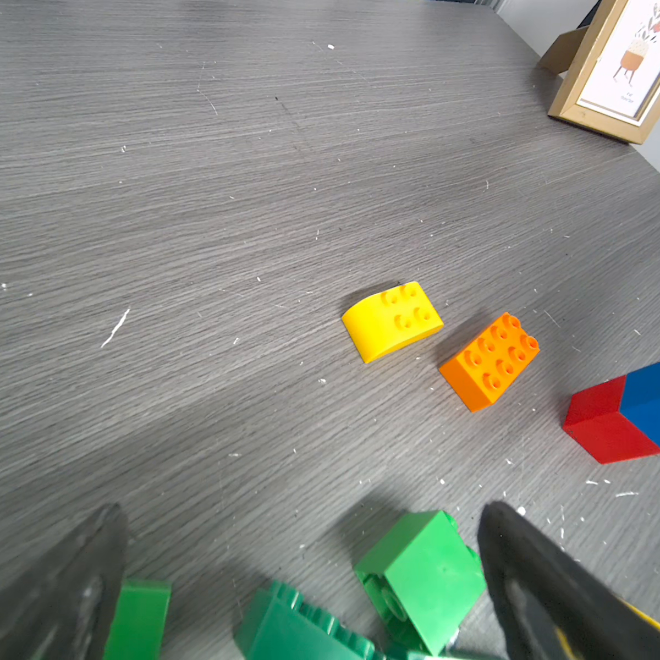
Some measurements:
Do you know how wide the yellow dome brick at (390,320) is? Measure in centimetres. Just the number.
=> 3.4
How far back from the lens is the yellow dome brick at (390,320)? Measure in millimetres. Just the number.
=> 220
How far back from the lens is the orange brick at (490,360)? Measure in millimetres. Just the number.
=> 225
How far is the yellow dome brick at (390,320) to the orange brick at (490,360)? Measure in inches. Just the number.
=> 2.6
